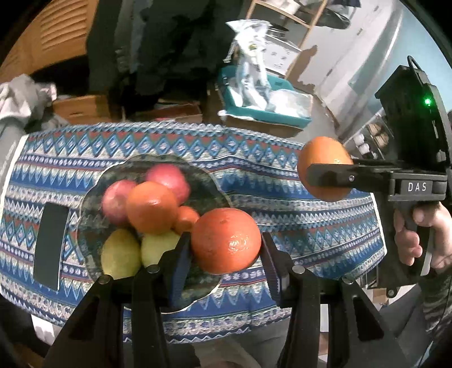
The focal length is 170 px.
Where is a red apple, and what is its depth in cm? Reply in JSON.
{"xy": [167, 174], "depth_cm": 24.2}
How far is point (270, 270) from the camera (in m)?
0.086
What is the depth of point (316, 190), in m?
0.134
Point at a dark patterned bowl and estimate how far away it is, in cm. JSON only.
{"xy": [95, 229], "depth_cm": 23.2}
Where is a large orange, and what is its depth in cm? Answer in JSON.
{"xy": [225, 235], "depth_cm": 9.7}
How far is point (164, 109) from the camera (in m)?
0.680
